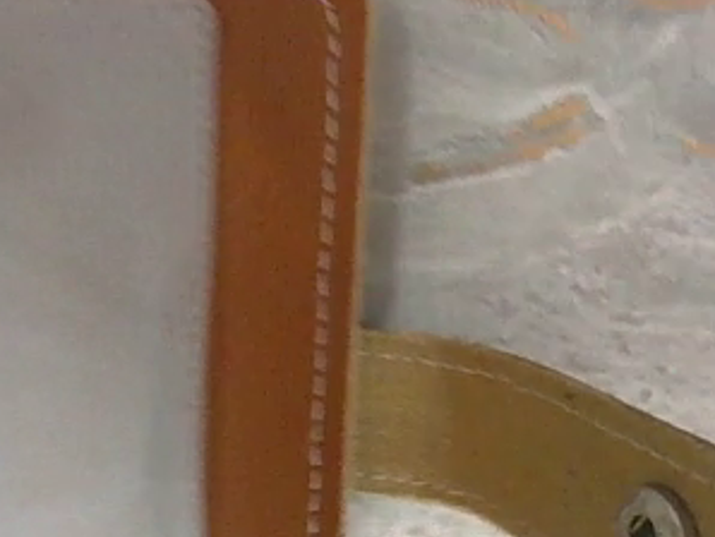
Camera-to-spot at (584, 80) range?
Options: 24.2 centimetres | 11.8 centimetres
11.8 centimetres
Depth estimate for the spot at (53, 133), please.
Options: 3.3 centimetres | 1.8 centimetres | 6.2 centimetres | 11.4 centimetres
11.4 centimetres
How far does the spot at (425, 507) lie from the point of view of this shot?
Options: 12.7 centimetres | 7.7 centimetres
12.7 centimetres
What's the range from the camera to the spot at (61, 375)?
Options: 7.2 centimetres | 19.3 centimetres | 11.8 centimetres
11.8 centimetres
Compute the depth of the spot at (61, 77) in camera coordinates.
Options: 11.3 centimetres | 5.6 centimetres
11.3 centimetres
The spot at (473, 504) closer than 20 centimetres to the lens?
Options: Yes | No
Yes
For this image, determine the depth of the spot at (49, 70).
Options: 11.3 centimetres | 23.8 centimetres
11.3 centimetres
